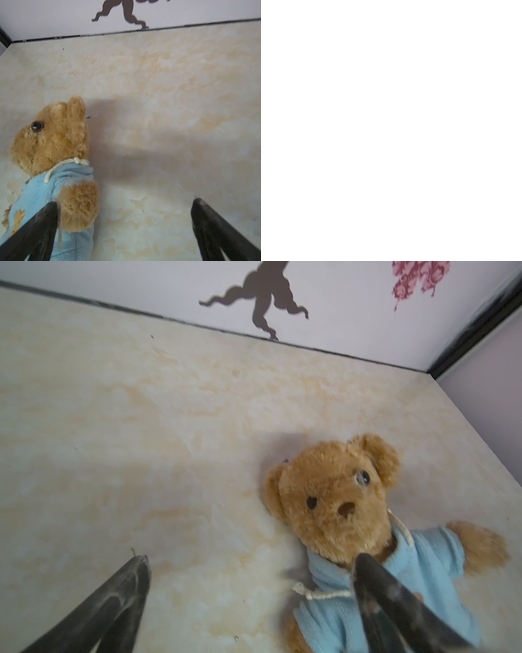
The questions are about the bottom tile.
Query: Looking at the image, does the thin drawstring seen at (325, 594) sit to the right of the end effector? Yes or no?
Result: yes
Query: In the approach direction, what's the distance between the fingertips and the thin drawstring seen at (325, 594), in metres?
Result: Around 0.070 m to go.
